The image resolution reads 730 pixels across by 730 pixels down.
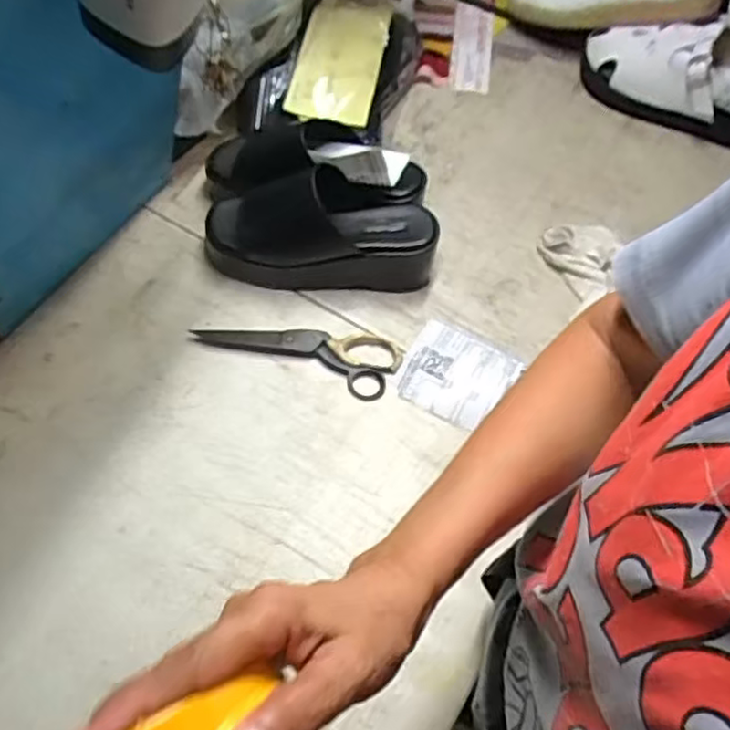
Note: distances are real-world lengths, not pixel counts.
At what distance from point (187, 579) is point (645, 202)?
0.646m

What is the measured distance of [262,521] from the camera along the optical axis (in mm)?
585

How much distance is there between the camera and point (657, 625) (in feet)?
0.794

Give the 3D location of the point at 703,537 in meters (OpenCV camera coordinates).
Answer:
(0.115, 0.059, 0.230)

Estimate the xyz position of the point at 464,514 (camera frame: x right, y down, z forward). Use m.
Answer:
(0.048, 0.073, 0.324)

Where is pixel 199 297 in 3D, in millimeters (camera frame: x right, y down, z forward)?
(-172, -68, 690)

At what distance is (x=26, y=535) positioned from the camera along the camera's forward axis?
1.857ft

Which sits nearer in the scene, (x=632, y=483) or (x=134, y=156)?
(x=632, y=483)

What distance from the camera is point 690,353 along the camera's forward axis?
27.1 cm

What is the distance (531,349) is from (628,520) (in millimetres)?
436

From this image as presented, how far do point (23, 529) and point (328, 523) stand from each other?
0.269 meters

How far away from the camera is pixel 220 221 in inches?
26.90

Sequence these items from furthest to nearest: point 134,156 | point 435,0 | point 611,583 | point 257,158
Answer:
point 435,0 → point 257,158 → point 134,156 → point 611,583

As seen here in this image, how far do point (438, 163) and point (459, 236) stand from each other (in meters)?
0.112

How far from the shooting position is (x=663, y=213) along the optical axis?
0.798m

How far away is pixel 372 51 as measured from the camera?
2.672 feet

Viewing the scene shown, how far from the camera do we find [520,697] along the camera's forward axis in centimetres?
39.5

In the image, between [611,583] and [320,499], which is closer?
[611,583]

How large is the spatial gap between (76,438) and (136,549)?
0.404ft

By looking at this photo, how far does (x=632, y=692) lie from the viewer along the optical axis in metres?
0.250

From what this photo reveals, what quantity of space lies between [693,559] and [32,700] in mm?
499

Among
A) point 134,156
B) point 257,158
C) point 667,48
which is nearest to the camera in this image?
point 134,156

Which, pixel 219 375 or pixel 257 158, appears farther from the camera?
pixel 257 158
